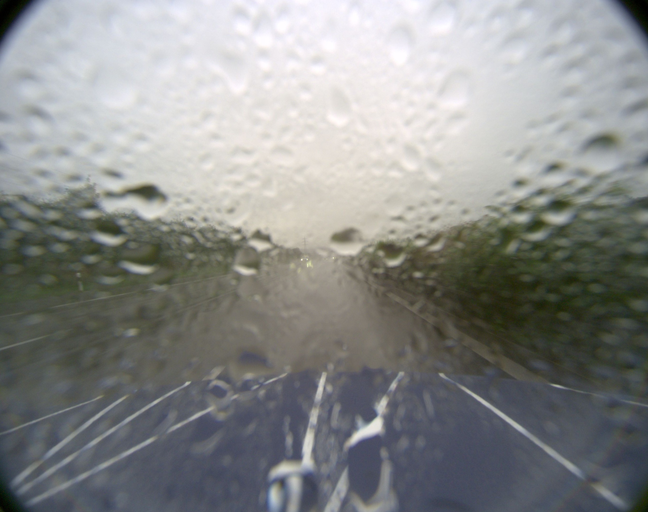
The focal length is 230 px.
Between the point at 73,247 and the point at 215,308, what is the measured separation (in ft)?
65.3

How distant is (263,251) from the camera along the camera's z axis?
225 ft

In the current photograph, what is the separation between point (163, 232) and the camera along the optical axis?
90.7 ft

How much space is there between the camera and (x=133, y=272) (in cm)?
1991

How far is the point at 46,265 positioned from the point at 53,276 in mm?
747

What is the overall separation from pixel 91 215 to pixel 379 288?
25.2 m

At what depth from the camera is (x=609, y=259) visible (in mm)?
2620

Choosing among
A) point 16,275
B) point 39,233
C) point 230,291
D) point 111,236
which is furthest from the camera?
point 111,236

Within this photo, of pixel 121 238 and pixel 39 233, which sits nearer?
pixel 39 233

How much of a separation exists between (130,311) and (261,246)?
62842 millimetres

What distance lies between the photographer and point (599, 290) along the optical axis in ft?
8.39

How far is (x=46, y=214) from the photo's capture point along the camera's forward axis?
16.3m

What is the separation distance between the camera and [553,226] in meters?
3.03

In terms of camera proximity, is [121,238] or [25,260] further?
[121,238]

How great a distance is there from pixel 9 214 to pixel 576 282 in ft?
89.3

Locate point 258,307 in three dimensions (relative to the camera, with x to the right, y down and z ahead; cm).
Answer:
(-226, 165, 774)

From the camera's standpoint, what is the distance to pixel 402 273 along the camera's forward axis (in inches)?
423

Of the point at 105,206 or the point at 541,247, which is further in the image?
the point at 105,206

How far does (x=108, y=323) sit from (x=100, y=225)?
21.7 metres

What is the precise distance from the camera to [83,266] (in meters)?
17.6

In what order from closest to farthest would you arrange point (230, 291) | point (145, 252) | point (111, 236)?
point (230, 291) < point (111, 236) < point (145, 252)

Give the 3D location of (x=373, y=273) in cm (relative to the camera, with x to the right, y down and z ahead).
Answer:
(335, 105, 1571)

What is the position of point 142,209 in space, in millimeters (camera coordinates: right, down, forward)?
(-21071, -5608, 26302)
